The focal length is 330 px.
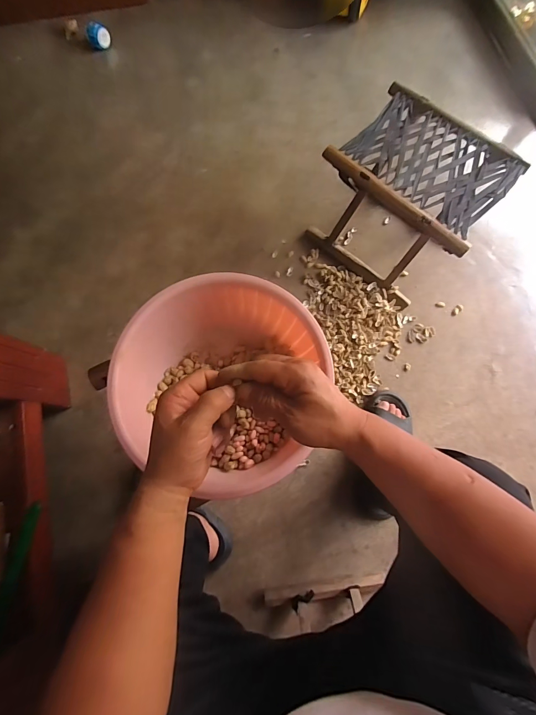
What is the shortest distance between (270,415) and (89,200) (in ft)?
3.134

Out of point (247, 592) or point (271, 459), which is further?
point (247, 592)

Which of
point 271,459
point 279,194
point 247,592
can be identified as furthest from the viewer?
point 279,194

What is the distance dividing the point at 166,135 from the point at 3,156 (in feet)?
1.642

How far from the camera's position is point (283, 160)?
3.240ft

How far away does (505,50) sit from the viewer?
1.003 m

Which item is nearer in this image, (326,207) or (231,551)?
(231,551)

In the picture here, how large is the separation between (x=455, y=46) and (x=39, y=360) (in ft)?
5.266

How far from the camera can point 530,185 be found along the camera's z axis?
105.9 centimetres

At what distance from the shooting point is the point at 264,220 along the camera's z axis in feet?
3.105

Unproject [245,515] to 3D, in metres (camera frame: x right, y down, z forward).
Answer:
(-0.052, 0.359, 0.766)

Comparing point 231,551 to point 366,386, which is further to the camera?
point 366,386

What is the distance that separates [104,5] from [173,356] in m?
1.380

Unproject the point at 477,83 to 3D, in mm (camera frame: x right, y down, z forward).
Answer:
(710, -927, 1039)

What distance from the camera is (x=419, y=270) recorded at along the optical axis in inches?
34.76

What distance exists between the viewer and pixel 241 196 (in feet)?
3.179

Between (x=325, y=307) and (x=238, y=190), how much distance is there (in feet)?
1.511

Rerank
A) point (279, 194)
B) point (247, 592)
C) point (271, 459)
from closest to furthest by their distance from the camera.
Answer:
1. point (271, 459)
2. point (247, 592)
3. point (279, 194)

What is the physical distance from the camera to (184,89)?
3.334ft

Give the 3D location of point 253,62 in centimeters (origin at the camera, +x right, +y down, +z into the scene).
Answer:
(-4.8, -97.6, 102.8)

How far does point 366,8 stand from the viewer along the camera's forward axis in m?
1.022

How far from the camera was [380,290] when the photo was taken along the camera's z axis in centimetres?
86.3

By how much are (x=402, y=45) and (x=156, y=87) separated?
85.4 centimetres
